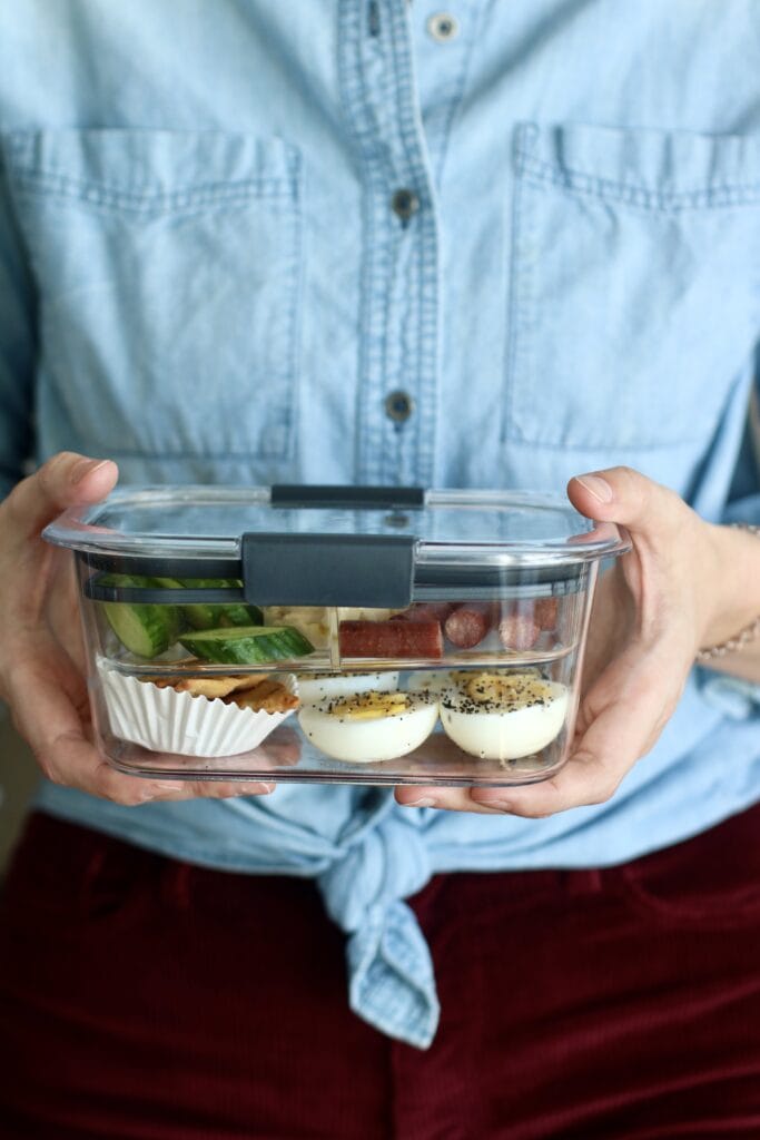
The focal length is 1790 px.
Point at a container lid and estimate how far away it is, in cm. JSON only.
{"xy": [339, 540], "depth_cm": 59.4}
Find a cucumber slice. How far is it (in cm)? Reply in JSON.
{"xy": [247, 645], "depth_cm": 61.1}
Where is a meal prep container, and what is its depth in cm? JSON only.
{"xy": [336, 631], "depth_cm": 61.4}
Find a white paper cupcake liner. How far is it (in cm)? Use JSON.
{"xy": [181, 718], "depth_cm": 62.7}
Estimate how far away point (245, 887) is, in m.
0.809
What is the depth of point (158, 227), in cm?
78.2
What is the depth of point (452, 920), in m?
0.793
